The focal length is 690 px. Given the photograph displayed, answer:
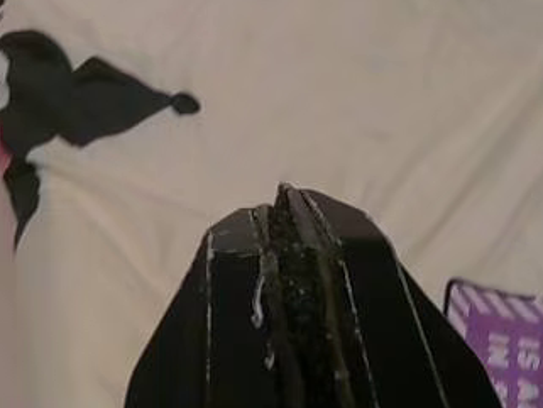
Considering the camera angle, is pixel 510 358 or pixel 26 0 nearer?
pixel 510 358

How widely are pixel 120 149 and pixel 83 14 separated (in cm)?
11.4

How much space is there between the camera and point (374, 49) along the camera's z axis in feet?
1.31

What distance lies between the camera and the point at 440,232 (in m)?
0.33

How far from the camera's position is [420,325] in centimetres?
7.3

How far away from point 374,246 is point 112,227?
292 millimetres

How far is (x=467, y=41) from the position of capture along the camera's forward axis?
39.8cm

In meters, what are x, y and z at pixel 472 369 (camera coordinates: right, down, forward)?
(0.020, 0.016, 0.071)

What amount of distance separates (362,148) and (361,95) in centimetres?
3.5

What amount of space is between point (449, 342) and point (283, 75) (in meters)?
0.33

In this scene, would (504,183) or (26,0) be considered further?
(26,0)

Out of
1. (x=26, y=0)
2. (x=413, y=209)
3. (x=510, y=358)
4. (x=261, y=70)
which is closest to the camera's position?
(x=510, y=358)

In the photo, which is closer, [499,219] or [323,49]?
[499,219]

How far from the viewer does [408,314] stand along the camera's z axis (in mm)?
74

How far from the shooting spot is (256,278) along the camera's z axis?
77 mm

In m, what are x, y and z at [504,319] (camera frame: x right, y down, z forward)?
(0.099, 0.049, 0.309)

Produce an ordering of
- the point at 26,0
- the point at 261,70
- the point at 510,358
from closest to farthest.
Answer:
the point at 510,358 < the point at 261,70 < the point at 26,0

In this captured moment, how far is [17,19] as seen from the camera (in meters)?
0.44

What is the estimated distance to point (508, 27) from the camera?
40.1 cm

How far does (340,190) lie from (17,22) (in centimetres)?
24.7

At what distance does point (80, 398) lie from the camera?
0.34 m

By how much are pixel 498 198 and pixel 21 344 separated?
257 mm

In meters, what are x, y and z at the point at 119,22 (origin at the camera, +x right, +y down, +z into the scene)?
(-0.095, -0.114, 0.426)
